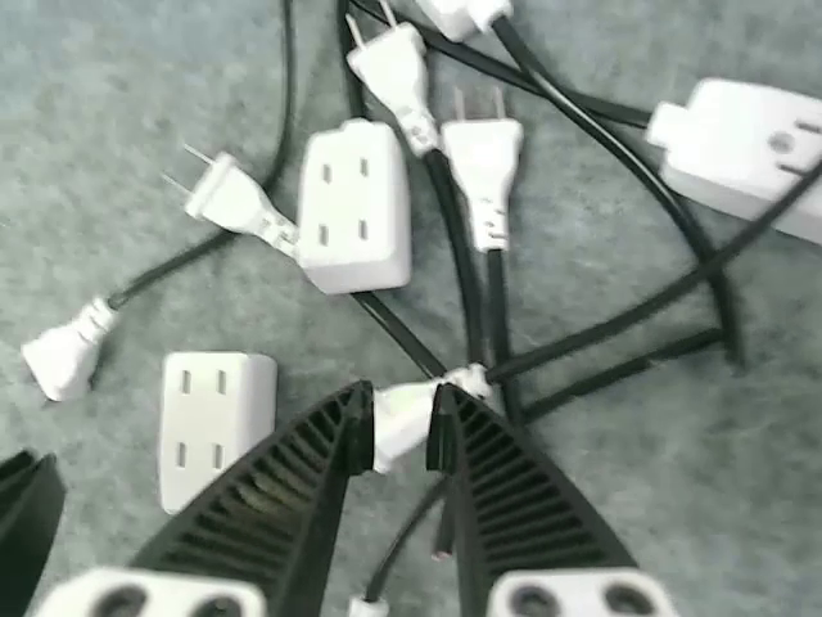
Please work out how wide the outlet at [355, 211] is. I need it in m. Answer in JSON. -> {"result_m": 0.033}
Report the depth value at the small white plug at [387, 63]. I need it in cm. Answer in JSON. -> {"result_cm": 19.0}
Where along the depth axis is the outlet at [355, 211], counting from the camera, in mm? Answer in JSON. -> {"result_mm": 170}
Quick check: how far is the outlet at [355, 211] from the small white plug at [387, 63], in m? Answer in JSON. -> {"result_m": 0.056}
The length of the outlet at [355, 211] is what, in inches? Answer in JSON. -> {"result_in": 2.0}
